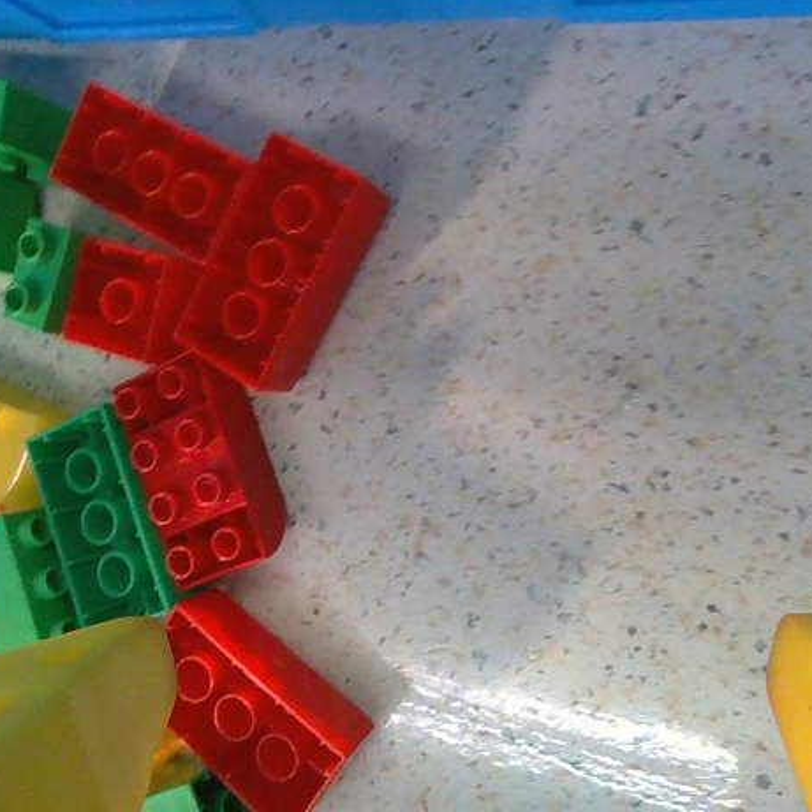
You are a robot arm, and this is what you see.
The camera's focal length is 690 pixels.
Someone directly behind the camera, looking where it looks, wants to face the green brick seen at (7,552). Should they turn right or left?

Left

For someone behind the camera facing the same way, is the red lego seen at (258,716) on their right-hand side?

No

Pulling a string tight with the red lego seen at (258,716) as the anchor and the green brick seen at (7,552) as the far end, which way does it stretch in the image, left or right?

Left

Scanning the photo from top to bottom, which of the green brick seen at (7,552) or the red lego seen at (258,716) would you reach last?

The red lego

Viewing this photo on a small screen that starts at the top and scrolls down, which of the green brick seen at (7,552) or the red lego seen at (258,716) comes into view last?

The red lego

